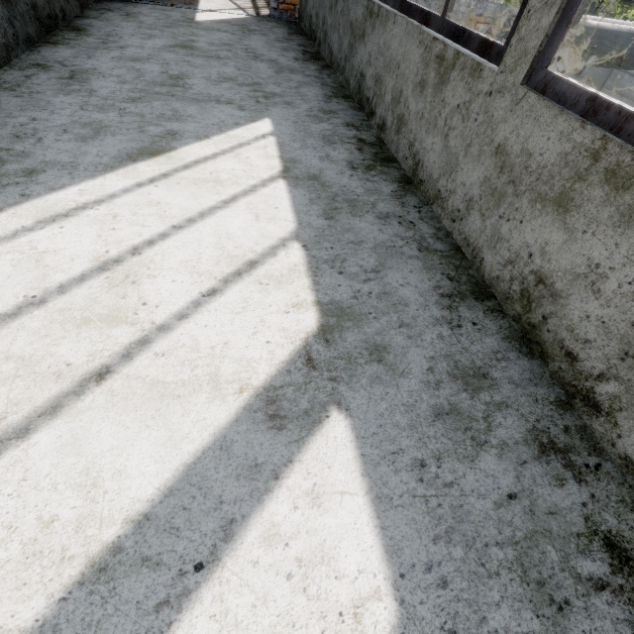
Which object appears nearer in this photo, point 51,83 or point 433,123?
point 433,123

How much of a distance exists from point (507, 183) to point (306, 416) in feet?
4.93

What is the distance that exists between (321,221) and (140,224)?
3.44 feet

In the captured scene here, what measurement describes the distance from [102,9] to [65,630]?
747 centimetres

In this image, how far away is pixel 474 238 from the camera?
186 cm

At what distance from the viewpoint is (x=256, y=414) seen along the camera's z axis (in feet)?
3.85

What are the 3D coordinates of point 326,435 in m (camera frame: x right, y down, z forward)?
(0.03, 0.43, 1.15)

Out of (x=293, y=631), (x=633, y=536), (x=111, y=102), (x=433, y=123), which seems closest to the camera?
(x=293, y=631)

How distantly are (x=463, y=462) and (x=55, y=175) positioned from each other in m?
2.72

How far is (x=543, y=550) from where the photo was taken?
100 centimetres

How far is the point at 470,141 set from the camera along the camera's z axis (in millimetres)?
1834

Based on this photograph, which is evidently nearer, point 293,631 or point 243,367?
point 293,631

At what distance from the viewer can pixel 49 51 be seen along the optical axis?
3449 millimetres

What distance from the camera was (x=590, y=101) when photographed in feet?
4.00

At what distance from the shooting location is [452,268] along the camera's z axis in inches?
72.6

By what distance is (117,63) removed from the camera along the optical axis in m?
3.43

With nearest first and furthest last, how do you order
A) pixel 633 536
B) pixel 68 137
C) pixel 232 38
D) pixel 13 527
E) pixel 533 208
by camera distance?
1. pixel 13 527
2. pixel 633 536
3. pixel 533 208
4. pixel 68 137
5. pixel 232 38

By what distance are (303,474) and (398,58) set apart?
10.1 ft

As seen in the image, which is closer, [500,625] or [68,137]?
[500,625]

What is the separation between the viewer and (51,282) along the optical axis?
4.77ft

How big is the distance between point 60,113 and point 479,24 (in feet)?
27.0

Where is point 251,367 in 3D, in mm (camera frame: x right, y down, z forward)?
(-269, 204, 1295)

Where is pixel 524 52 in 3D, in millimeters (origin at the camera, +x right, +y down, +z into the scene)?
(950, -1209, 1451)
